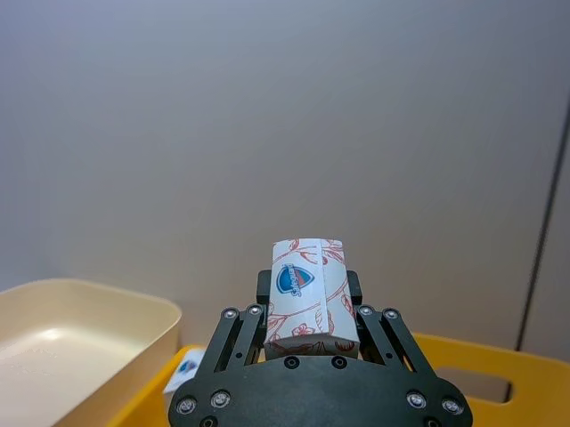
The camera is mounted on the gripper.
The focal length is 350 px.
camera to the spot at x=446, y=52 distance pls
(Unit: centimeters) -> 34.1 cm.
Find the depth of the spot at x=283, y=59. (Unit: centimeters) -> 38.5 cm.
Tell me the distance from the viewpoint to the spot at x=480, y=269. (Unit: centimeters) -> 36.3 cm.
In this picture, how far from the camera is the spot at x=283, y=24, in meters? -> 0.379 m.
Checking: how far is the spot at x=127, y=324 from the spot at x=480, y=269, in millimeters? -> 455 mm.
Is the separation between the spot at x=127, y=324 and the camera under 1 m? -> Yes.
